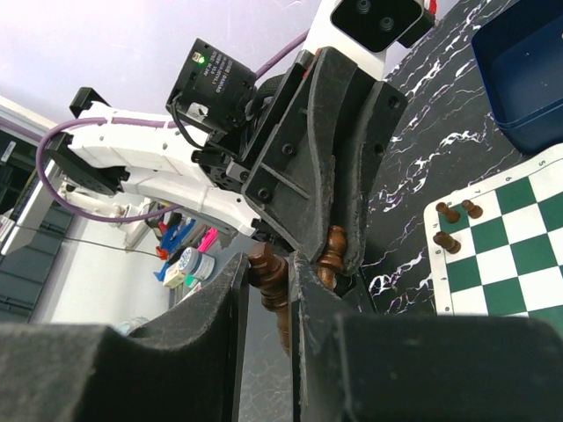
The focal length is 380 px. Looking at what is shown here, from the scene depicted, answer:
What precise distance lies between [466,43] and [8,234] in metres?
1.026

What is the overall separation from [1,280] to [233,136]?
8.473 ft

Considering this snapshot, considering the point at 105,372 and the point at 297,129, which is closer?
the point at 105,372

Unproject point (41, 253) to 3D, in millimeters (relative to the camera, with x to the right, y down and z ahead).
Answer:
(-1473, 263, 2354)

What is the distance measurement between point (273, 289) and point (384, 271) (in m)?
0.405

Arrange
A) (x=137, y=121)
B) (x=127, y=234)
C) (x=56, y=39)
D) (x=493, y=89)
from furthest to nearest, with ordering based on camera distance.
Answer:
(x=127, y=234) → (x=56, y=39) → (x=493, y=89) → (x=137, y=121)

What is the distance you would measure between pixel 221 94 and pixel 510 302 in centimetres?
33.7

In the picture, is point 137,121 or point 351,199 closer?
point 351,199

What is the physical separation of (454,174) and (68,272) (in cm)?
223.2

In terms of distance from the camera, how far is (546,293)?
0.349 metres

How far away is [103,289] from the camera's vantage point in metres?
2.220

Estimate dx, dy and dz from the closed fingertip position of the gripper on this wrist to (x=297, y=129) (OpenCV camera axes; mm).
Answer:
(14, -66, 72)

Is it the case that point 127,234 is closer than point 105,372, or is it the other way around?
point 105,372

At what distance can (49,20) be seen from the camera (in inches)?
25.49

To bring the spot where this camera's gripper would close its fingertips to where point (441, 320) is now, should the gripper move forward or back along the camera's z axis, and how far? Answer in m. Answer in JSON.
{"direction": "back", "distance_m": 0.115}

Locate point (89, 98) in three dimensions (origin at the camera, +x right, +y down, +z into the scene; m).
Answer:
(-0.225, -0.132, 0.451)

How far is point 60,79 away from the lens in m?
0.711

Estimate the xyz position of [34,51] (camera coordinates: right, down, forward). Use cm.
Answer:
(-43.4, -28.1, 67.6)

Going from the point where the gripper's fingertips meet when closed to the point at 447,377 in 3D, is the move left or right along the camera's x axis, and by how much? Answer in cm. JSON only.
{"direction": "right", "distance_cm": 1.8}

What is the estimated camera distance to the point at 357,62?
236 mm

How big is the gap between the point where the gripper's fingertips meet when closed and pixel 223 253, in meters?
0.811

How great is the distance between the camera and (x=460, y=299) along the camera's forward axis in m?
0.415

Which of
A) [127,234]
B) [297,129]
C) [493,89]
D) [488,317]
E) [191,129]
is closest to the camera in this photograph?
[488,317]

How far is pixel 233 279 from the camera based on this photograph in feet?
0.362

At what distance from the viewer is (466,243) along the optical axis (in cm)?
43.8

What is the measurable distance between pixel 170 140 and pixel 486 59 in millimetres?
432

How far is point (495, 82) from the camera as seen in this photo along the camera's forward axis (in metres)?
0.503
